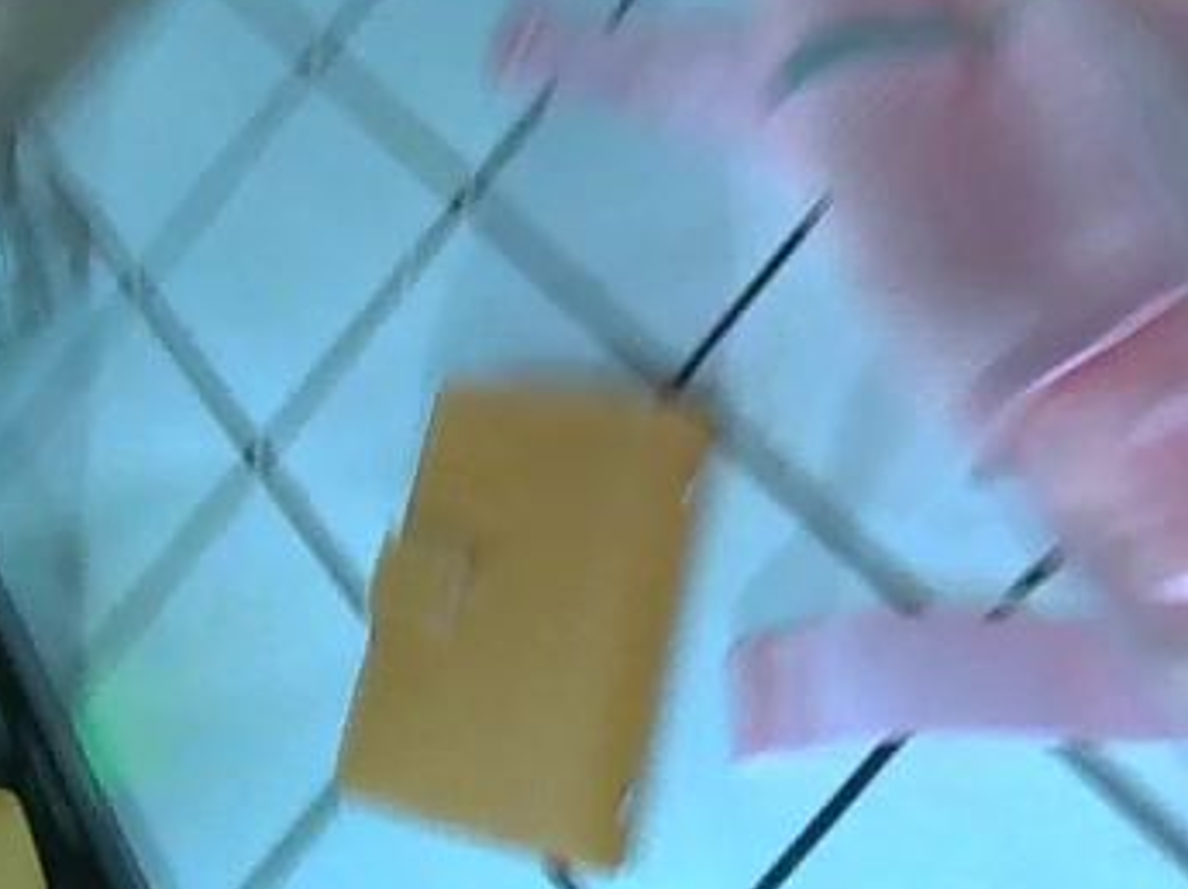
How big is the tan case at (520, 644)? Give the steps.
True span ≈ 10.7 cm
Edge pixels: (481, 839), (573, 380)
Span in pixels = √((573 - 481)² + (839 - 380)²) = 468 px
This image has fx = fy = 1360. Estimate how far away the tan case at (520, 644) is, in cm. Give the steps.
Depth = focal length × true span / span in pixels = 1360 × 10.7 / 468 = 31.1 cm
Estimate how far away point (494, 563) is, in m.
0.321
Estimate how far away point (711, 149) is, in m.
0.358
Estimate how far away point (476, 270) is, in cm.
38.6
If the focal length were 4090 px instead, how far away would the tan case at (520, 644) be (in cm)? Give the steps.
Depth = focal length × true span / span in pixels = 4090 × 10.7 / 468 = 93.5 cm
